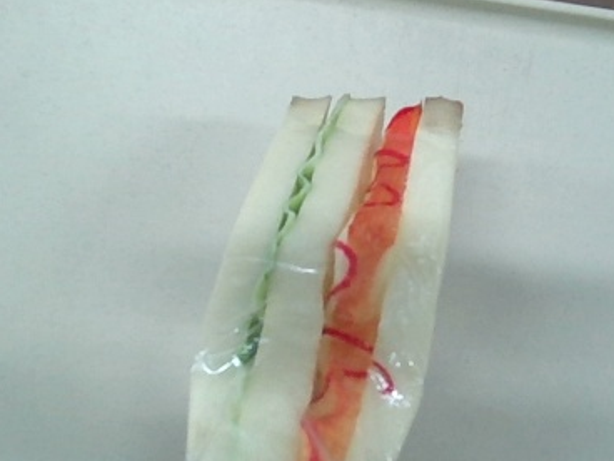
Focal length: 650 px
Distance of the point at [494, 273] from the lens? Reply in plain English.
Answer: The depth of the point at [494, 273] is 9.9 inches.
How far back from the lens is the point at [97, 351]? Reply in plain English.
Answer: The depth of the point at [97, 351] is 10.2 inches.
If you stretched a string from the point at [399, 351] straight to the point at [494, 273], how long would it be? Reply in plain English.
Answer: The point at [399, 351] and the point at [494, 273] sit about 5.5 inches from each other.
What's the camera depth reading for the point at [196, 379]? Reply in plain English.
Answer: The camera is separated from the point at [196, 379] by 4.9 inches.
